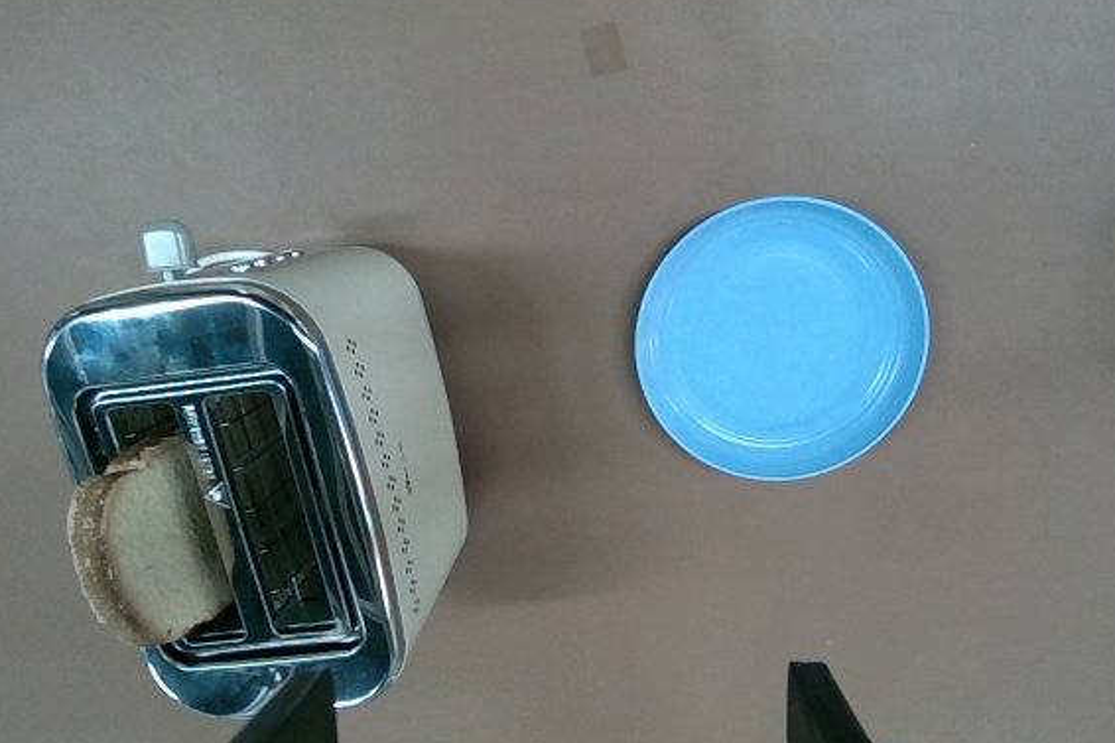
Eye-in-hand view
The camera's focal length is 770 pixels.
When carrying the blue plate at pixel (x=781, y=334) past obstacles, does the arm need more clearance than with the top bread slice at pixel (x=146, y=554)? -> Yes.
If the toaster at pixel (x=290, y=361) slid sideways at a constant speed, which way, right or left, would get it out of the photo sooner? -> Left.
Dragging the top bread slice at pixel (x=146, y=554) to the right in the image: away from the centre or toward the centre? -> Toward the centre.
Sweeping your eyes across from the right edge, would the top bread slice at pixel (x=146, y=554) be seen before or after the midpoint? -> After.
